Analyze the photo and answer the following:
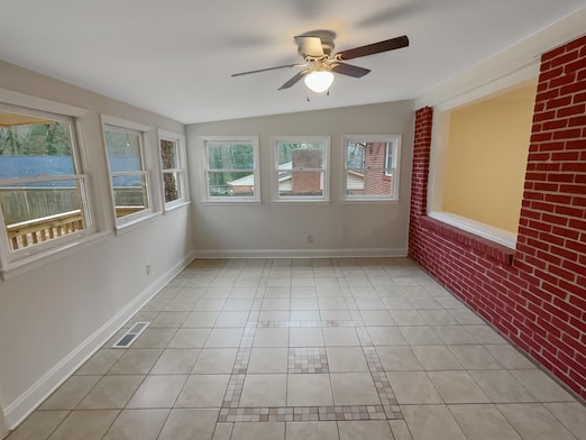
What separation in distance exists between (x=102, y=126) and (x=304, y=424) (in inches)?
112

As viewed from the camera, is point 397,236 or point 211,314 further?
point 397,236

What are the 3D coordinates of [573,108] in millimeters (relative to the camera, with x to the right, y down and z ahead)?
(1826, -726, 1842)

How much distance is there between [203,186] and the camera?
472 centimetres

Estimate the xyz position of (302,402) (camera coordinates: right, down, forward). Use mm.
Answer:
(64, 1175, 1863)

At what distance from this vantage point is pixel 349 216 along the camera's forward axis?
4.66 m

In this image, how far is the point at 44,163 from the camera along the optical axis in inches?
84.6

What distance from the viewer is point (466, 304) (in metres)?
3.04

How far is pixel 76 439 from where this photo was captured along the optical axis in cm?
167

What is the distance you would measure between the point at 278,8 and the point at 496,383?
2713 millimetres

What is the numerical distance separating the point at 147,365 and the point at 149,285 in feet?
4.36

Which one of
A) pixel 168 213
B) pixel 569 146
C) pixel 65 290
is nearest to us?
pixel 569 146

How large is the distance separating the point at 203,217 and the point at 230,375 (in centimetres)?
307

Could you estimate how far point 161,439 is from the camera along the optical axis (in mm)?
1648

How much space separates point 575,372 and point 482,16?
2.36m

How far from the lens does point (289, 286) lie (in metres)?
3.66

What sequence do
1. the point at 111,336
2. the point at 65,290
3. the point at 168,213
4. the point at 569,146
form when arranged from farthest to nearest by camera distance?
the point at 168,213 > the point at 111,336 > the point at 65,290 > the point at 569,146

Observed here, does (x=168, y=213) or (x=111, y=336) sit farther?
(x=168, y=213)

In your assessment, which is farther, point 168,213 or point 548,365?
point 168,213

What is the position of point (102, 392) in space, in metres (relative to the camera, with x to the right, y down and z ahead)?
(-1.29, 1.18, 2.01)

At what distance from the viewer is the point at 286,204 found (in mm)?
4670

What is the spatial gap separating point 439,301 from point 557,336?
4.00 ft

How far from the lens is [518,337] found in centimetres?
232
